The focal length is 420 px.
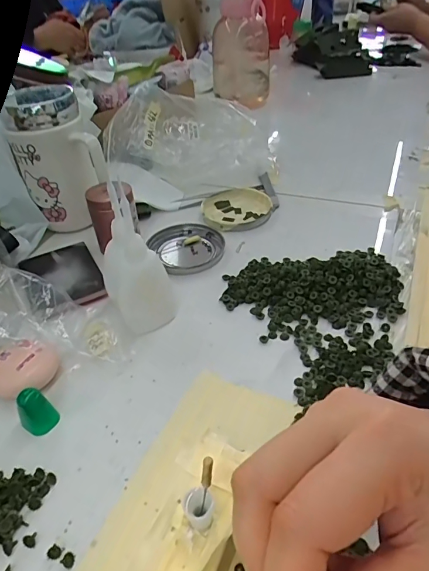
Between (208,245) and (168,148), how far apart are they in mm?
171

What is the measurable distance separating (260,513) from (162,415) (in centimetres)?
15.6

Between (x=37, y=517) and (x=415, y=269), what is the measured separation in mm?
347

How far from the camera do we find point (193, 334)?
0.340 meters

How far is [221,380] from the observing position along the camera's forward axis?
303mm

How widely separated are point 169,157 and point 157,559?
1.446ft

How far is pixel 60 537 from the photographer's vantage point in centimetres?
22.8

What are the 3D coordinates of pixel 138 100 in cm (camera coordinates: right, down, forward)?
(-9.7, -23.5, 53.6)

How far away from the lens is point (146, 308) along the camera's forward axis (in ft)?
1.075

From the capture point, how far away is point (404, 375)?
20.9 cm

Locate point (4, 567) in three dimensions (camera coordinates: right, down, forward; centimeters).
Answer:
(-10.8, 14.6, 21.8)

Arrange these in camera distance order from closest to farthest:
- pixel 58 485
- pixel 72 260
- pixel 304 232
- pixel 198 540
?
pixel 198 540
pixel 58 485
pixel 72 260
pixel 304 232

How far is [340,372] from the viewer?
0.297 metres

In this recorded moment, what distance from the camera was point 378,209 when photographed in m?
0.481

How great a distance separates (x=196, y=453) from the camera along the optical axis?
0.227 metres

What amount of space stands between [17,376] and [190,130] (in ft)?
1.279

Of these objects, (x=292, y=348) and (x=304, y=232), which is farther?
(x=304, y=232)

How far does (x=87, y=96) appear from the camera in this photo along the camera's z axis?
54.3cm

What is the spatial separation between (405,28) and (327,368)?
1.220 meters

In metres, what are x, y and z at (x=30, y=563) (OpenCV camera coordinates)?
(-0.095, 0.144, 0.219)

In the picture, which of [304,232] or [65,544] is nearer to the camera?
[65,544]

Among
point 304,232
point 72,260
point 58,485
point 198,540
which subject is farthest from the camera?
point 304,232

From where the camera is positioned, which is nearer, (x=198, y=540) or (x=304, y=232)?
(x=198, y=540)
